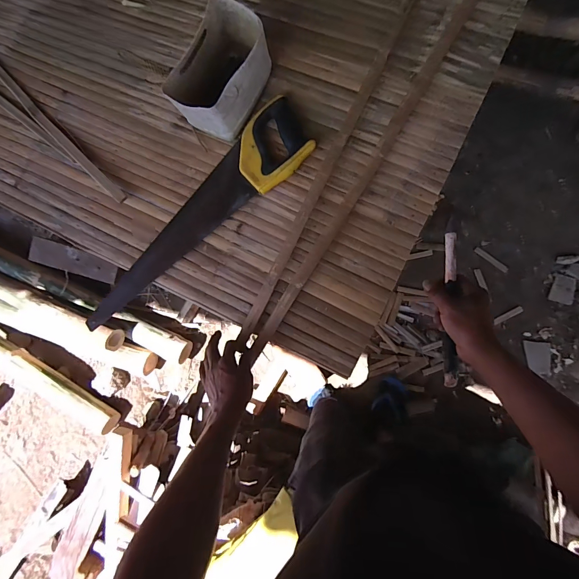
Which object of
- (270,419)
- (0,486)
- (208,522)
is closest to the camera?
(208,522)

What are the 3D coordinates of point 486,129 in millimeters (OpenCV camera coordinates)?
(773, -628, 1316)

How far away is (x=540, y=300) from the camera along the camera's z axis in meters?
1.270

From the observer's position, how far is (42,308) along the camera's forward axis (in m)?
1.352

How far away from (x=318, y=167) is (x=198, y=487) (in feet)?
1.840

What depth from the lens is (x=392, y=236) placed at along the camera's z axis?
2.016 ft

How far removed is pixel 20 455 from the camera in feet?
4.898

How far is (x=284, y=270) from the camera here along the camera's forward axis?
0.636 metres

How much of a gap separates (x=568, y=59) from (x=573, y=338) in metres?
1.048

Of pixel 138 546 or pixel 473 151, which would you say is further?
pixel 473 151

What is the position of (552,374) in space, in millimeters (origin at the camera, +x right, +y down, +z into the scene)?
(957, 310, 1211)

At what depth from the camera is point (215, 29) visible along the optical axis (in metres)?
0.626

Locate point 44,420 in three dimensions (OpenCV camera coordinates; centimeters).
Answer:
(-111.1, 59.3, 150.6)

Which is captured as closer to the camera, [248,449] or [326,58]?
[326,58]

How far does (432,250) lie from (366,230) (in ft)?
2.698

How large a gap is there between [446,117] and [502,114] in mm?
937

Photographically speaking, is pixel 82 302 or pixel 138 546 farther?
pixel 82 302

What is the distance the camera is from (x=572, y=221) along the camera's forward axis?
4.110 ft

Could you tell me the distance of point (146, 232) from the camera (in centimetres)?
70.7

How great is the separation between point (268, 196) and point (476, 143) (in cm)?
110.6

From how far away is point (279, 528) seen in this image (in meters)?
0.660

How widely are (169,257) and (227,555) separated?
0.613 meters

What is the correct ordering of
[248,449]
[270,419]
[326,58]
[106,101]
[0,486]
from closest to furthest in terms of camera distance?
[326,58]
[106,101]
[248,449]
[270,419]
[0,486]
